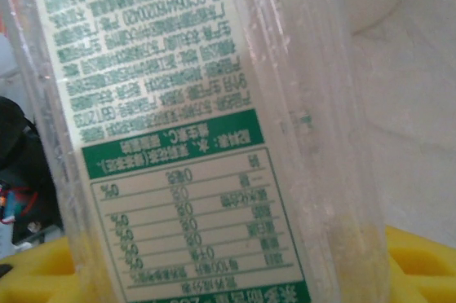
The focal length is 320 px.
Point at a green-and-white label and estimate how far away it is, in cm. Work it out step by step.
Pixel: (162, 103)
Edge pixels: (69, 134), (257, 85)
Apparent size = √((257 − 69)² + (134 − 85)²) = 194 px
Actual size ≈ 3.8 cm
Depth = focal length × actual size ÷ apparent size = 320 × 3.8 ÷ 194 = 6.3 cm
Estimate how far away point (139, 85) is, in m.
0.060
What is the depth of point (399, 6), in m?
0.461
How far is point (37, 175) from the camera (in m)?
0.429
